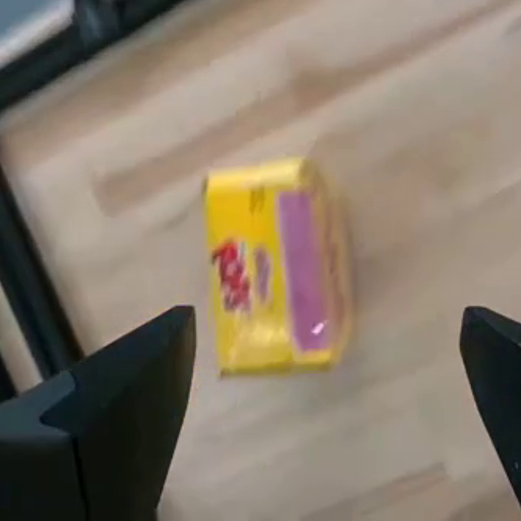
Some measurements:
<question>Robot self-check: advance 13 centimeters in gripper direction; still short of the yellow cereal box @ column 273, row 267?
[A] No [B] Yes</question>
<answer>[A]</answer>
<question>Side offset from my fingertips to the yellow cereal box @ column 273, row 267 in centimeters?</question>
<answer>1.6 centimeters to the left</answer>
